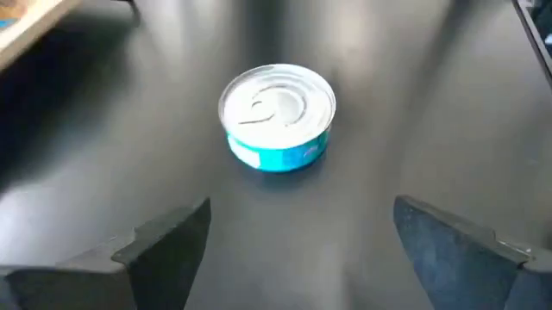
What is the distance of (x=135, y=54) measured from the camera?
0.963ft

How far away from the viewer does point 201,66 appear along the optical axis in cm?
28.0

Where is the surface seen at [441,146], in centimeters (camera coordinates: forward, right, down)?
(21.8, 12.8, -0.9)

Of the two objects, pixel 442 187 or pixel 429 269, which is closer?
pixel 429 269

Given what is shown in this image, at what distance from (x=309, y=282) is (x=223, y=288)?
5.1 cm

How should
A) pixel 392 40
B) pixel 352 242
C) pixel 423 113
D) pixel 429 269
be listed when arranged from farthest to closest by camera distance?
pixel 392 40 → pixel 423 113 → pixel 352 242 → pixel 429 269

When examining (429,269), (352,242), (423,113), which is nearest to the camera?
(429,269)

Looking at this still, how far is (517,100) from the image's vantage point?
0.796 feet

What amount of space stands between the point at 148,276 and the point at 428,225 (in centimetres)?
8.0

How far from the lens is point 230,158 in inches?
8.50

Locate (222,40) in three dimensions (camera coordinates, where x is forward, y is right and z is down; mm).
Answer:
(305, -61, -128)

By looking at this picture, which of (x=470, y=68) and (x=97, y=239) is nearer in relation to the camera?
(x=97, y=239)

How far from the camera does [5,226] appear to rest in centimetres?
19.0

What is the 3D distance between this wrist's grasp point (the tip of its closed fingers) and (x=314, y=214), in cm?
8.3

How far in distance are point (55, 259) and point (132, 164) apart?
78mm

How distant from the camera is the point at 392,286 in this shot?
16.3 cm

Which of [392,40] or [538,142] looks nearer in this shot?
[538,142]

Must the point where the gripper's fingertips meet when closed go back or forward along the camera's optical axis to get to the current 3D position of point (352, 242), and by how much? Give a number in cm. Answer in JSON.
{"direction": "forward", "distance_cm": 6.9}

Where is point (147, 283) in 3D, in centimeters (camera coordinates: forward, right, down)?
(6.4, -3.0, 2.9)

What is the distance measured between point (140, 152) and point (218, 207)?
0.083 metres

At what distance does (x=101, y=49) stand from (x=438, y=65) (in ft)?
1.154

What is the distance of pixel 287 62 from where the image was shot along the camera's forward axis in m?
0.280

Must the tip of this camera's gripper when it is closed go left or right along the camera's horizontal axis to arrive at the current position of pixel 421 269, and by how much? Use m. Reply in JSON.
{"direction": "right", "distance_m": 0.036}

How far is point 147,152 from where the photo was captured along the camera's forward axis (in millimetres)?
221

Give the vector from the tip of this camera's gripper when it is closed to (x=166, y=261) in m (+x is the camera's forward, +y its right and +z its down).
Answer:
(-0.037, -0.039, 0.008)

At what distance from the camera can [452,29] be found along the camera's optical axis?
30.3cm

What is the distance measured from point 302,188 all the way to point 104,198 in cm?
14.2
